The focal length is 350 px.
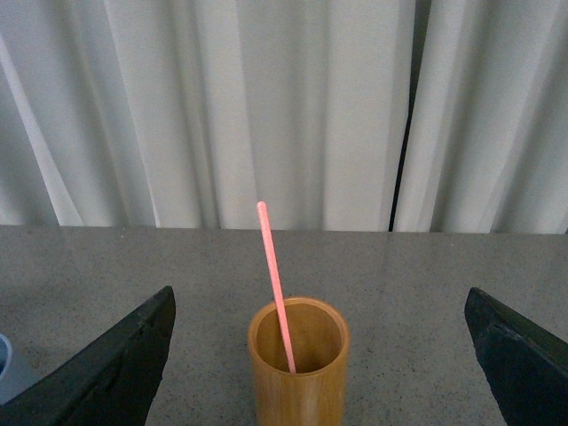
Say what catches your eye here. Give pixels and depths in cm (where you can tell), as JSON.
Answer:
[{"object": "white pleated curtain", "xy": [267, 106], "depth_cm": 54.7}, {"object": "cylindrical bamboo holder", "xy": [299, 374]}, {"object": "straight pink chopstick", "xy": [276, 284], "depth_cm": 30.5}]

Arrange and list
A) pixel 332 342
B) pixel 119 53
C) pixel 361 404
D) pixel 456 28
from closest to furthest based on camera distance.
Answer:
pixel 332 342, pixel 361 404, pixel 456 28, pixel 119 53

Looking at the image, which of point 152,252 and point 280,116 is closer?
point 280,116

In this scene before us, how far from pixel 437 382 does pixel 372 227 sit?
12.42 inches

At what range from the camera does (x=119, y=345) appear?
7.4cm

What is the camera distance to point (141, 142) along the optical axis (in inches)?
22.58

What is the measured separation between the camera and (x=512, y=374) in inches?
3.20

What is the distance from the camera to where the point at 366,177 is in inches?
23.70

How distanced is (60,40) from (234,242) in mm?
404

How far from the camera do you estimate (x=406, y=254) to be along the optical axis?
0.592 m

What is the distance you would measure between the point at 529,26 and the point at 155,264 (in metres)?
0.644

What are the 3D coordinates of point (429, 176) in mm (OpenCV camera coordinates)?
(245, -70, 595)

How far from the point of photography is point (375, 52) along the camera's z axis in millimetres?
493

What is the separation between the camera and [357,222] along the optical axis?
0.653 metres

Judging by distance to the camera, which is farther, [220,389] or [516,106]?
[516,106]

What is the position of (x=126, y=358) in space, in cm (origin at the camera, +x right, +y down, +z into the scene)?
(-3.3, 3.0, 7.4)

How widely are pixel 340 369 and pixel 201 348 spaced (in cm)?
22.2

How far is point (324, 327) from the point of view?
31.5 cm
